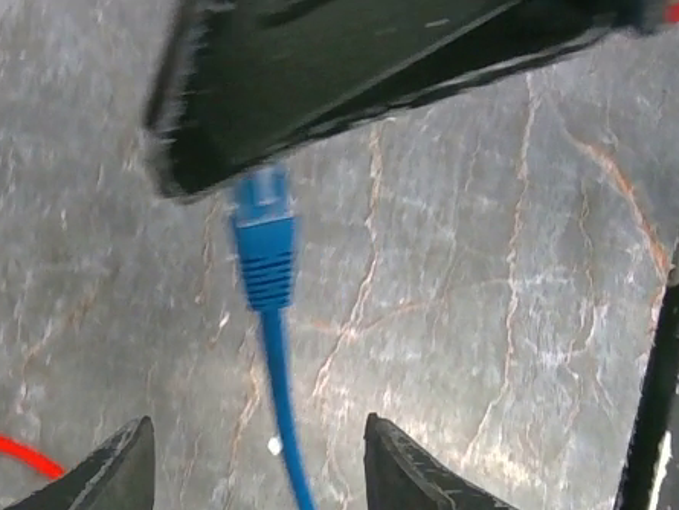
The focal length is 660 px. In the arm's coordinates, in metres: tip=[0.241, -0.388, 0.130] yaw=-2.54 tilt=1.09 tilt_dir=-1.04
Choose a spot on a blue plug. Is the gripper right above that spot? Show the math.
Blue plug: pixel (269, 245)
Spot straight below the gripper: (228, 460)
Gap right in the picture ≈ 0.000 m
Gap up in the picture ≈ 0.039 m
Picture right, in the arm's axes = (cos(yaw), sin(yaw)) = (cos(-2.54), sin(-2.54)) = (-0.824, -0.566)
Picture up, in the arm's axes = (-sin(yaw), cos(yaw)) = (0.566, -0.824)
Move = gap right × picture right + gap up × picture up = 0.000 × (-0.824, -0.566) + 0.039 × (0.566, -0.824) = (0.022, -0.032) m
New position = tip + move = (0.241, -0.388) + (0.022, -0.032) = (0.263, -0.420) m
Distance to move = √(0.022² + (-0.032)²) = 0.039 m
Lined up (within 0.02 m)? 0.039 ≥ 0.02, so no
